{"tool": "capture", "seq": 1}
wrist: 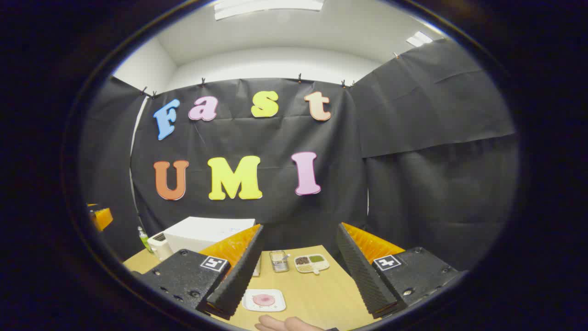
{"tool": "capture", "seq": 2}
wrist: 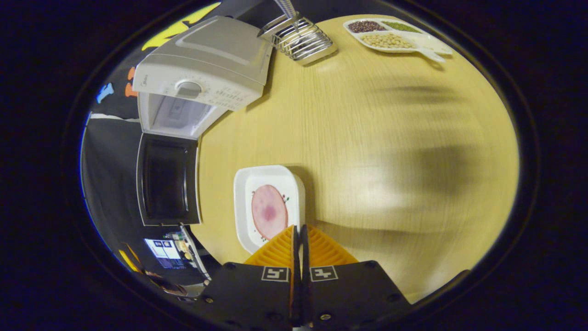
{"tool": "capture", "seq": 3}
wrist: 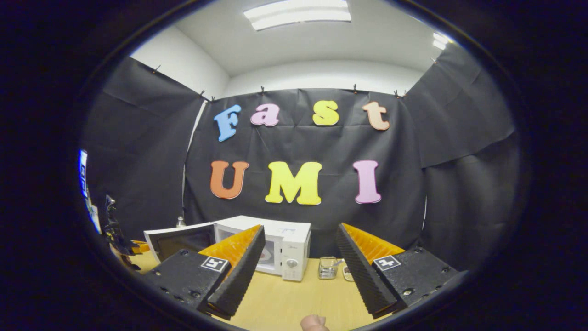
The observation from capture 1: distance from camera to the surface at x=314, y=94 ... 103 centimeters
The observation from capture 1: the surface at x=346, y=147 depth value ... 102 centimeters
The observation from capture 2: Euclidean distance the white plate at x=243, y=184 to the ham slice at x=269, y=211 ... 7 centimeters
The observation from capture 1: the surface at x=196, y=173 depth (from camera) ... 84 centimeters
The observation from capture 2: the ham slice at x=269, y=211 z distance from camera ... 19 centimeters
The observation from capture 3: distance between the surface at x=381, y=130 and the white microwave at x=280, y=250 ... 106 centimeters
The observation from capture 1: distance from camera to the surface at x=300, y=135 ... 99 centimeters
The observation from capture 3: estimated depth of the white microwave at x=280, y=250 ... 50 centimeters
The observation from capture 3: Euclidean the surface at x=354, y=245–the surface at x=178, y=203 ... 139 centimeters
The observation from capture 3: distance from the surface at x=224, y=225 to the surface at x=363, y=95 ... 143 centimeters
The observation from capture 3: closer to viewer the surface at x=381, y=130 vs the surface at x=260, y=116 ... The surface at x=381, y=130
